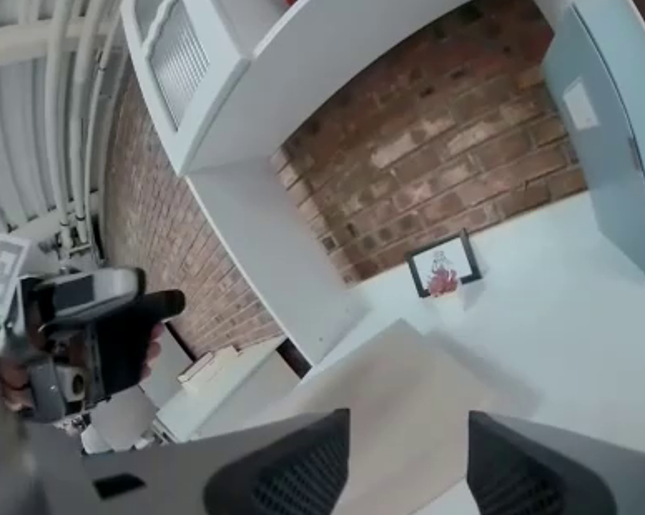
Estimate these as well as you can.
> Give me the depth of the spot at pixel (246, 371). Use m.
1.026 m.
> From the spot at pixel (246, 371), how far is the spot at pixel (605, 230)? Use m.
1.232 m.
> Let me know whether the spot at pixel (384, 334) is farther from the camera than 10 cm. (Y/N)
Y.
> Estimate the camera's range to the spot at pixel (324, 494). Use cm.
8.0 cm.
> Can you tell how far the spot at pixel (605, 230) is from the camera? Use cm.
25.0 cm.
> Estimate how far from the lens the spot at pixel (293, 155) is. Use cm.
75.3 cm.
